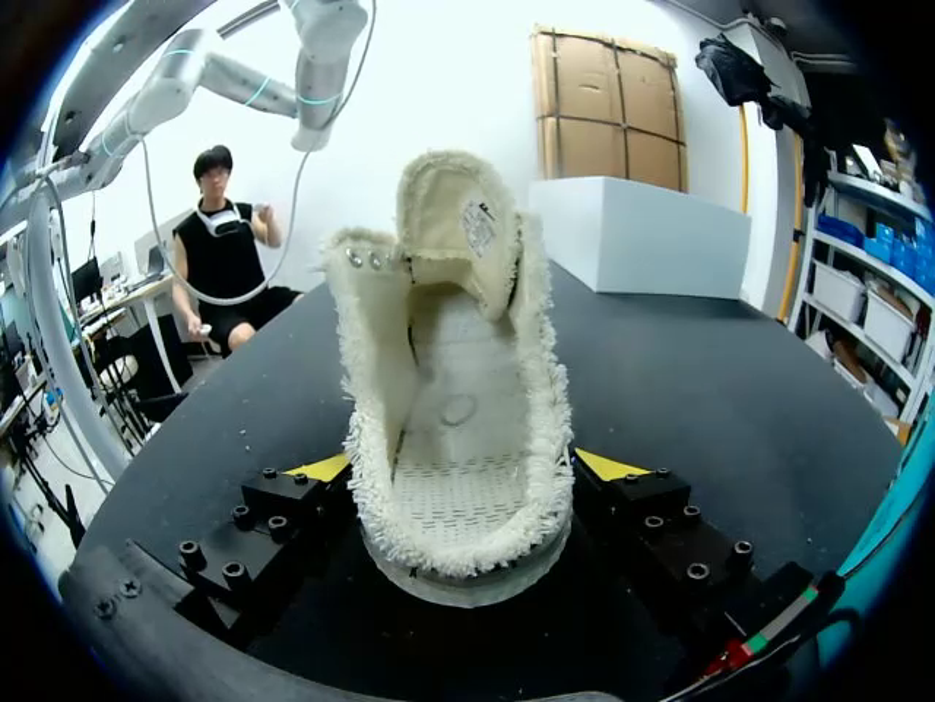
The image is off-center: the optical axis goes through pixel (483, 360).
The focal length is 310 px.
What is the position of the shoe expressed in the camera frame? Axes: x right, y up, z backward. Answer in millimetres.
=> (-5, -39, -130)
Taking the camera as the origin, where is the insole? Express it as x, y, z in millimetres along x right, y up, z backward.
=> (-4, -51, -110)
